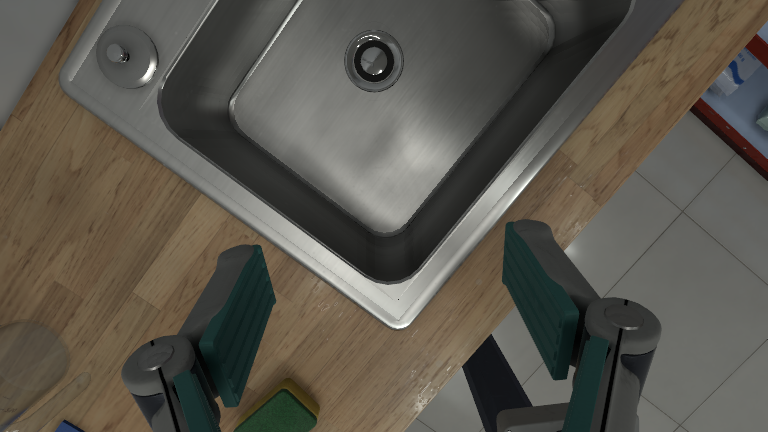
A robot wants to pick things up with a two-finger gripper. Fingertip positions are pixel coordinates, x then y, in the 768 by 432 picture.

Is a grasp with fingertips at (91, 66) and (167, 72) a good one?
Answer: Yes

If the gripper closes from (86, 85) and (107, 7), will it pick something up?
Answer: No

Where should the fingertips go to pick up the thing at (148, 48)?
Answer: [[121, 97], [137, 17]]

